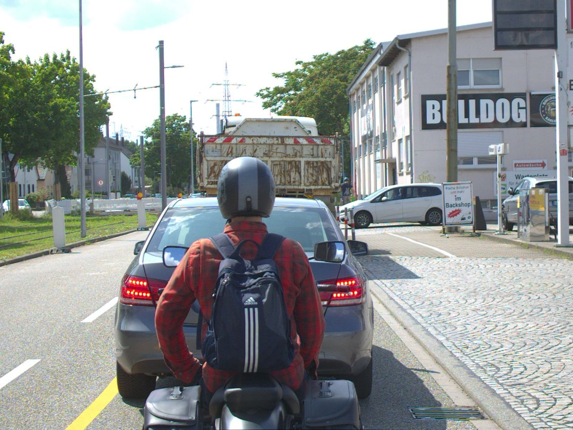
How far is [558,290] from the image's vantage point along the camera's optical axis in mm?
17038

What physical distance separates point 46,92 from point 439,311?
60492 mm

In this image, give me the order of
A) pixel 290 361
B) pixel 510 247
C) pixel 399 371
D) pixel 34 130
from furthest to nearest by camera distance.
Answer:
pixel 34 130 → pixel 510 247 → pixel 399 371 → pixel 290 361

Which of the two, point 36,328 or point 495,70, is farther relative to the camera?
point 495,70

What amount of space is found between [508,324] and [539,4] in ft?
43.9

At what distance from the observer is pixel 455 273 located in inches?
826

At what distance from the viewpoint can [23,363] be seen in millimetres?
10979

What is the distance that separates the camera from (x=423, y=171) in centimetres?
4977

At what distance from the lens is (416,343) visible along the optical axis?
12.6 metres

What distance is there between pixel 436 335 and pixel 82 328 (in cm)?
385

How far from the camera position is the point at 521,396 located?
8.88 m

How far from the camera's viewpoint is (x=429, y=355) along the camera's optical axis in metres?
11.7

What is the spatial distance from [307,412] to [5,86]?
57239 millimetres

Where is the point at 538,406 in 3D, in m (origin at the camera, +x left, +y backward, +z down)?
(-1.75, -8.53, 1.32)

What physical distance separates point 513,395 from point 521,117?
41.6m

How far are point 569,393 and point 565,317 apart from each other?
500 centimetres

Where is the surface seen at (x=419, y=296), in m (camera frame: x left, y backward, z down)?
(-1.85, -17.09, 1.12)

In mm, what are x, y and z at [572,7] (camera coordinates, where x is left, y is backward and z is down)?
(-5943, -25405, -4276)

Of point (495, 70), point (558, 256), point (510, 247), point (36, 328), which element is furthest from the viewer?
point (495, 70)

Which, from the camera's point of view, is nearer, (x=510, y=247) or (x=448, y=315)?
(x=448, y=315)

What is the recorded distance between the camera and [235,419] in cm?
454

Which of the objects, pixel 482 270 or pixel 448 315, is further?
pixel 482 270

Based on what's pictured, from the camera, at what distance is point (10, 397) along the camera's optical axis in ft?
30.0
